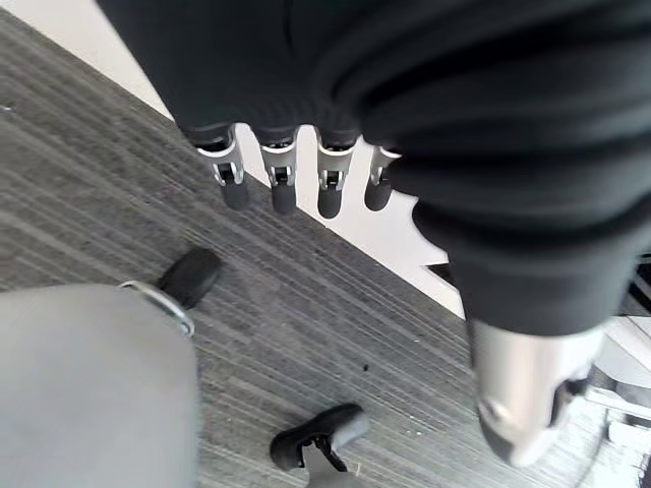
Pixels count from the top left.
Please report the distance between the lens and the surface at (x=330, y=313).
631 millimeters.
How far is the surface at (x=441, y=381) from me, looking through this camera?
713 millimeters.
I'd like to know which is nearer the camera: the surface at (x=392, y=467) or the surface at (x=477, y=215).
The surface at (x=477, y=215).
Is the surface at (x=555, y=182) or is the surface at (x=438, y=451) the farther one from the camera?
The surface at (x=438, y=451).
